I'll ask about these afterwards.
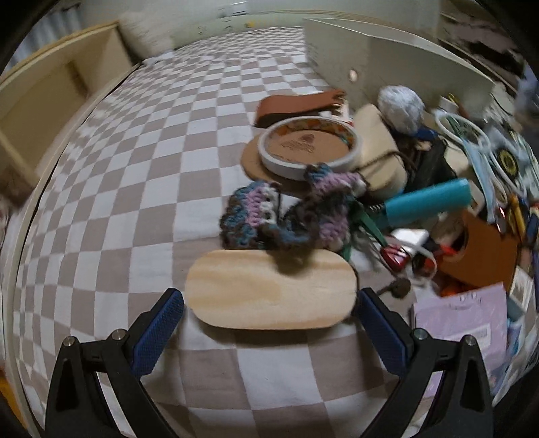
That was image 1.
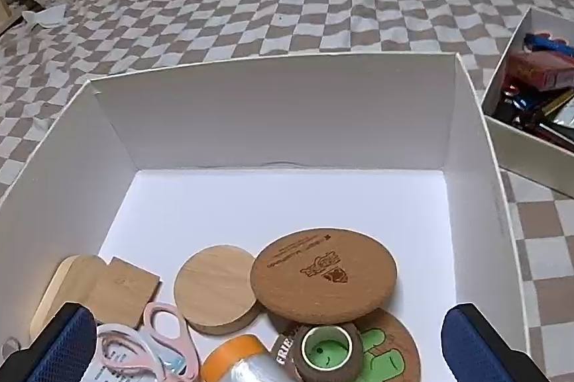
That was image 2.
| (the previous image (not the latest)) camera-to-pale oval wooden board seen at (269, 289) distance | 9.4 centimeters |
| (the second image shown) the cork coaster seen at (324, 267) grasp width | 9.7 centimeters |
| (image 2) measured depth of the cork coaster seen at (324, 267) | 26.5 centimeters |
